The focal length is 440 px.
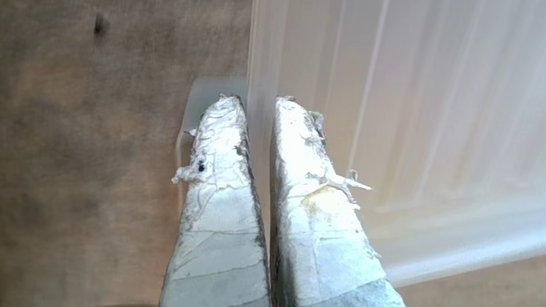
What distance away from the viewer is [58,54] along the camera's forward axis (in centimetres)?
34.4

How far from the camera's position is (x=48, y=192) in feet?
1.463

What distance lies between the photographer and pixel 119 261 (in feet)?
1.776

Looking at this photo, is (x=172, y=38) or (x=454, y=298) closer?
(x=172, y=38)

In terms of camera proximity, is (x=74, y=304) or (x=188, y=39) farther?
(x=74, y=304)

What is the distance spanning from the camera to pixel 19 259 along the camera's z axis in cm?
51.3

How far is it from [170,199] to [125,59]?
0.178 meters

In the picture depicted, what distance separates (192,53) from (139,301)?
1.311 ft

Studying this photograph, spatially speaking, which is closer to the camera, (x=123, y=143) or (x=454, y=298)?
(x=123, y=143)

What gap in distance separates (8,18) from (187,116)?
0.553ft

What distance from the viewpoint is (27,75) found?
1.155 ft

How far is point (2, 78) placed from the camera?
1.148 ft

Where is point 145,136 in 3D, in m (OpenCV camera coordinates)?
(-0.124, -0.017, 0.416)

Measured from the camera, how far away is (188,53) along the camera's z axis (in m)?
0.363

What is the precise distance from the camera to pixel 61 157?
0.417 metres

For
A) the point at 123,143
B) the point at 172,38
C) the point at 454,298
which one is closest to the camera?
the point at 172,38

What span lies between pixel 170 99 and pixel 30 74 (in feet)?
0.397

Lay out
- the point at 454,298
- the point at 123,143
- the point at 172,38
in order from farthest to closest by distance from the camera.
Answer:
1. the point at 454,298
2. the point at 123,143
3. the point at 172,38

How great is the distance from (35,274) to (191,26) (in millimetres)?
401

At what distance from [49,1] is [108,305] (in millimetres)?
446

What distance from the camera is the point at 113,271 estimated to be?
55.4 centimetres

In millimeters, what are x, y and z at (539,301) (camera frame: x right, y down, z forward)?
(326, 182, 595)

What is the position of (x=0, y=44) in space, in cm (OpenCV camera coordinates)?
(-22.0, -8.8, 33.0)
